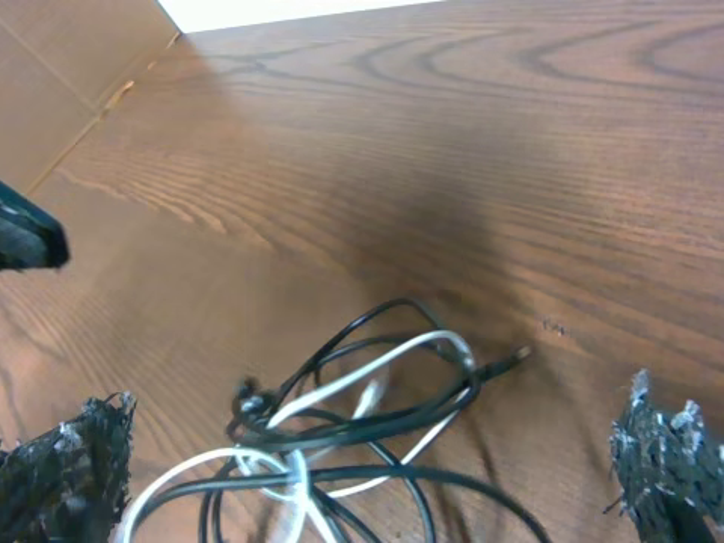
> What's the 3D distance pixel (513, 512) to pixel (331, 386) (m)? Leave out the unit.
0.134
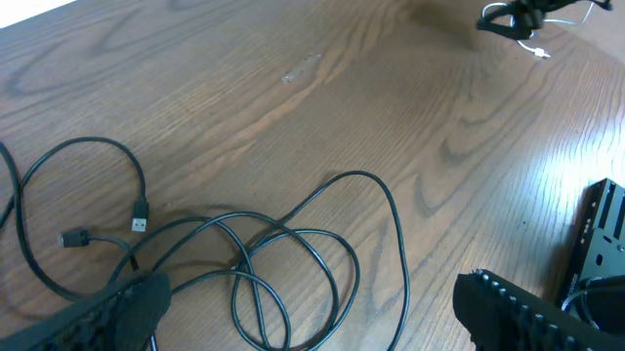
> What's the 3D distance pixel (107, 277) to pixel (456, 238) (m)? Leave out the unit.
0.372
